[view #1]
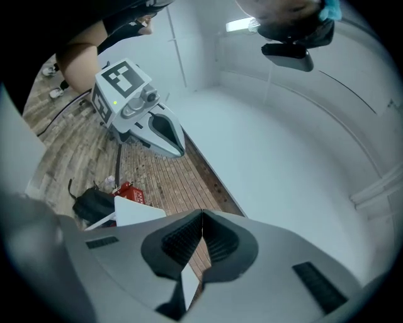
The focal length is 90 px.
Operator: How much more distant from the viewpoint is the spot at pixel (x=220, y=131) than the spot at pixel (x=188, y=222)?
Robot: Roughly 114.5 cm.
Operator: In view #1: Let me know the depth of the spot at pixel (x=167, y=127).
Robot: Roughly 18.2 cm.
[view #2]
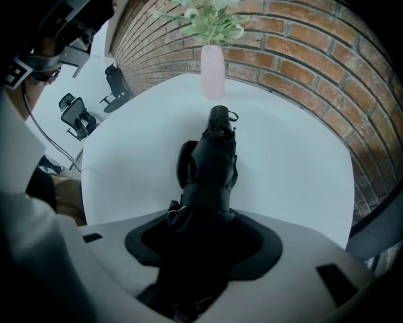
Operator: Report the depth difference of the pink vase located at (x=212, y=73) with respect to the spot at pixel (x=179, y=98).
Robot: Roughly -8.2 cm.
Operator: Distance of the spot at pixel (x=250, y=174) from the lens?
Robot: Roughly 12.5 cm.
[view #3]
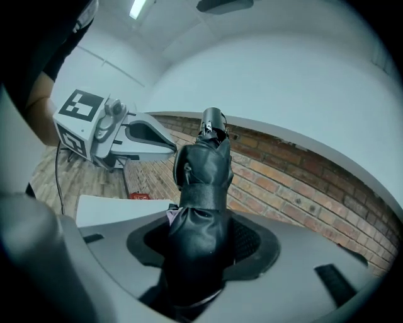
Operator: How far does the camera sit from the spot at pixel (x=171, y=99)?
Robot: Roughly 91.2 cm.
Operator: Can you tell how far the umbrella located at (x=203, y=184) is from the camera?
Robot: Roughly 8.6 cm.
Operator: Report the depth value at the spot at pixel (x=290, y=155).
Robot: Roughly 36.9 cm.
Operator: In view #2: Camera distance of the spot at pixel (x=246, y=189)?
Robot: Roughly 11.6 cm.
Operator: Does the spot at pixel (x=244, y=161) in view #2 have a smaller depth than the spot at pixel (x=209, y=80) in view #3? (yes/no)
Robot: Yes.
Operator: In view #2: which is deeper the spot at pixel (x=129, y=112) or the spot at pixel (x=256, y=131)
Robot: The spot at pixel (x=129, y=112).
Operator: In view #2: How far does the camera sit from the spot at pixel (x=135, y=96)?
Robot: Roughly 135.9 cm.
